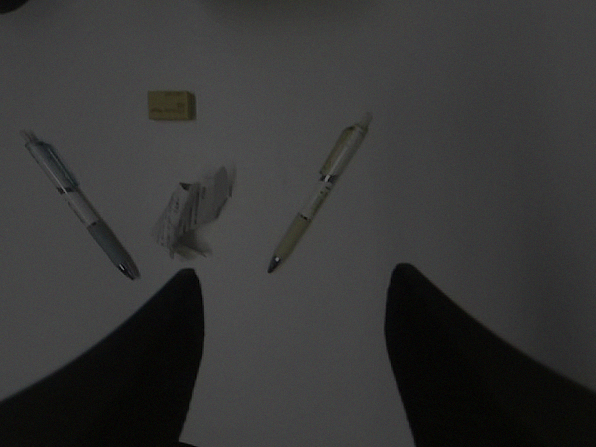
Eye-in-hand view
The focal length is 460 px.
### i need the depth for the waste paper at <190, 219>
34.6 centimetres.

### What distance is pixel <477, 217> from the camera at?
35.7 centimetres.

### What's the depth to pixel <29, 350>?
38.9 centimetres.

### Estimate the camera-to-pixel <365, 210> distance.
36.2 centimetres.

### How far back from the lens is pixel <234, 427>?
38.5 centimetres.

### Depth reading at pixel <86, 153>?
37.1 centimetres.

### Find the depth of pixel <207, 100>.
36.1 centimetres.

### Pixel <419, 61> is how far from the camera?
34.9 centimetres.

